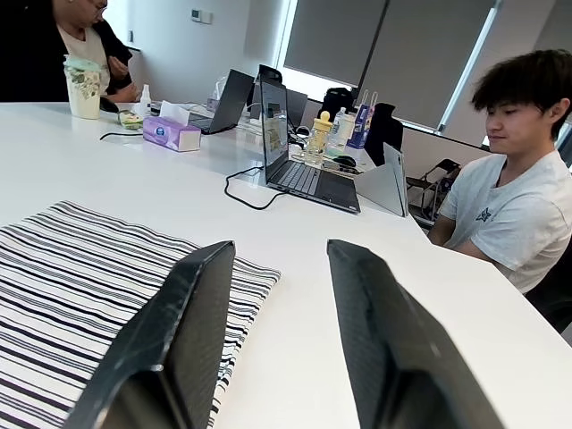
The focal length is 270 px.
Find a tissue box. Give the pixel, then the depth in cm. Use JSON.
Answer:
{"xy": [175, 135], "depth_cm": 71.6}

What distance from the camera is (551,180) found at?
693mm

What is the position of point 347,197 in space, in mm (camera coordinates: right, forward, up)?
(162, 701, 84)

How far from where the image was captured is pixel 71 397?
0.19 meters

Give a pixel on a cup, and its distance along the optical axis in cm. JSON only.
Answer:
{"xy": [85, 88], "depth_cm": 73.5}

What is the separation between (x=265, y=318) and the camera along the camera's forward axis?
0.30m

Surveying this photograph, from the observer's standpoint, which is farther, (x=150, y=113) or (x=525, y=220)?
(x=150, y=113)

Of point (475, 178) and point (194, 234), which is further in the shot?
point (475, 178)

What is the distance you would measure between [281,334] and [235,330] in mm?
48

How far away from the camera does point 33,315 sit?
23.2 cm

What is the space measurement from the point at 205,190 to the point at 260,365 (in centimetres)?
38.7

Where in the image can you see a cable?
(241, 201)

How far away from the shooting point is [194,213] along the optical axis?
0.46 meters

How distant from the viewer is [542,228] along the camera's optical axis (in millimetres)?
669

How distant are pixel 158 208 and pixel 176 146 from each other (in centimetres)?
35.3

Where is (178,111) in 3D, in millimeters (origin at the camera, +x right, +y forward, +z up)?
(-289, 739, 324)

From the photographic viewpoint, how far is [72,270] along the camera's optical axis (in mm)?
288

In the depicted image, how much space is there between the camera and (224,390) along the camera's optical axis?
0.717 feet

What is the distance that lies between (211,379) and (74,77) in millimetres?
938

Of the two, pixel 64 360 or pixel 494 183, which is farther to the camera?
pixel 494 183
